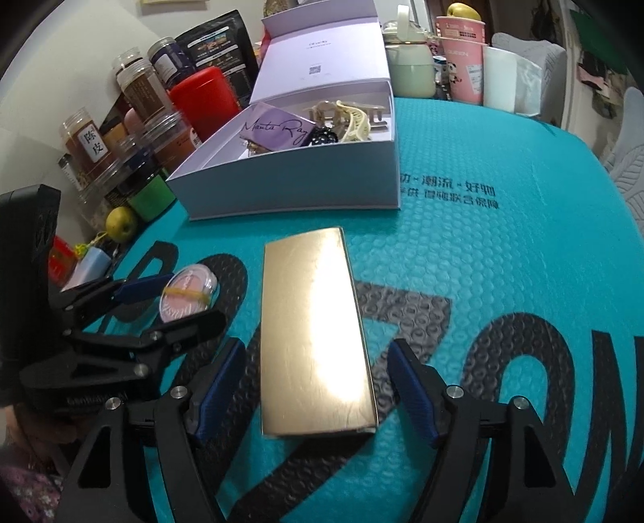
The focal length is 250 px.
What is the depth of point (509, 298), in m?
0.12
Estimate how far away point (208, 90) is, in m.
0.28
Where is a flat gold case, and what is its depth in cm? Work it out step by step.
Location: (316, 334)
Endpoints: (260, 334), (362, 329)
Apparent size = √((362 − 260)² + (334 − 329)²) = 102 px
Real size ≈ 4.4 cm
Depth = focal length × real size / apparent size = 250 × 4.4 / 102 = 10.8 cm
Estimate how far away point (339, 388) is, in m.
0.09
